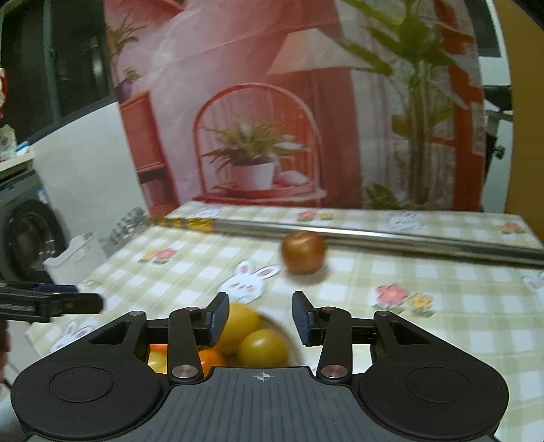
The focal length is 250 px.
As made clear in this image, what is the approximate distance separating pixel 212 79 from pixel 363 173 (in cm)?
52.9

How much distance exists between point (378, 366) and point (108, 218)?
1593 millimetres

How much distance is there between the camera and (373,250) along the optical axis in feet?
1.232

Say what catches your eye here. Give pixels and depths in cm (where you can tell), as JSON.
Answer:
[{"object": "white container", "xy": [78, 255], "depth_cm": 102.1}, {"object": "brown apple", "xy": [303, 252], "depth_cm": 33.4}, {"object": "washing machine", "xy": [31, 238]}]

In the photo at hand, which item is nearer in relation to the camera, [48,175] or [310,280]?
[310,280]

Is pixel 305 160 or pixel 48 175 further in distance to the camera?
pixel 48 175

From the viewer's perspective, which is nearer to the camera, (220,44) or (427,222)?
(427,222)

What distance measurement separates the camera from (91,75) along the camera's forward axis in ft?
6.135

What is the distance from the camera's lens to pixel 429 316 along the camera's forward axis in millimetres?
241

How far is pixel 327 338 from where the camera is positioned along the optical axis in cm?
7.6

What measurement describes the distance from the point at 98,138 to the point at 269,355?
1465 millimetres

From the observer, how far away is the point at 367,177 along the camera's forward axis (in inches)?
26.17

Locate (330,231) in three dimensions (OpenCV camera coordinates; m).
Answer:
(0.112, -0.010, 0.402)

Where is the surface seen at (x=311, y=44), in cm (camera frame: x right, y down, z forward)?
(13.2, -50.7, 51.5)

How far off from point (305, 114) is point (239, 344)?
24.06 inches

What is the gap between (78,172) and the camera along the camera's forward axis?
1.171 metres

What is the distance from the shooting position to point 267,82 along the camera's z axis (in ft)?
2.012

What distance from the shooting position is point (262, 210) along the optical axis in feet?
1.975
